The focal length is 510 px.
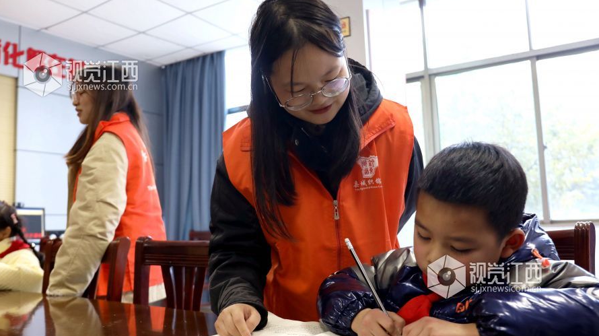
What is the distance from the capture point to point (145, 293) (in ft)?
4.76

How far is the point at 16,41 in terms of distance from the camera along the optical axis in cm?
437

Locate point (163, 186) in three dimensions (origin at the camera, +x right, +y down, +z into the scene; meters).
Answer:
(-1.53, 0.20, 5.72)

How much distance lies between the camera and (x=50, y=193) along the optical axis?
4.54m

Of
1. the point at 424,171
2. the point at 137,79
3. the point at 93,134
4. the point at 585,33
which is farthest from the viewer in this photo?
the point at 137,79

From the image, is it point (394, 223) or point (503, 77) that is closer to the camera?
point (394, 223)

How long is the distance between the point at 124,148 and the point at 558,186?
3.24 meters

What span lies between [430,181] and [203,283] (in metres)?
0.77

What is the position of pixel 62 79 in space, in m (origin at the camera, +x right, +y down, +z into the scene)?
(-2.22, -0.83, 4.78)

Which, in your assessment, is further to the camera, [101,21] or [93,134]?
[101,21]

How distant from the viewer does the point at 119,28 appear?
14.9 ft

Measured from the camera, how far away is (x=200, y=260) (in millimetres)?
1302

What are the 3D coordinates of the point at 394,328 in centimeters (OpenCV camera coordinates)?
(14, 23, 74)

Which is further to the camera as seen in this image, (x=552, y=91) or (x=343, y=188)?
(x=552, y=91)

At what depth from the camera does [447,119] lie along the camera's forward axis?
14.2 feet

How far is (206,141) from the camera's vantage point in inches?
211

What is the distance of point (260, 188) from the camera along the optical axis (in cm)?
100

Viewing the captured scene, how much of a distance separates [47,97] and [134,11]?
1.21 meters

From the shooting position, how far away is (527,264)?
78 centimetres

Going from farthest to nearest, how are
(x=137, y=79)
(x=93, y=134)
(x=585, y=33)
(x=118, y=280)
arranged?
1. (x=137, y=79)
2. (x=585, y=33)
3. (x=93, y=134)
4. (x=118, y=280)

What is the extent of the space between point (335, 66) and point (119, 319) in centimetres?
68

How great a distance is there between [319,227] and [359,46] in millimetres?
2062

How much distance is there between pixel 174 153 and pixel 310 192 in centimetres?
476
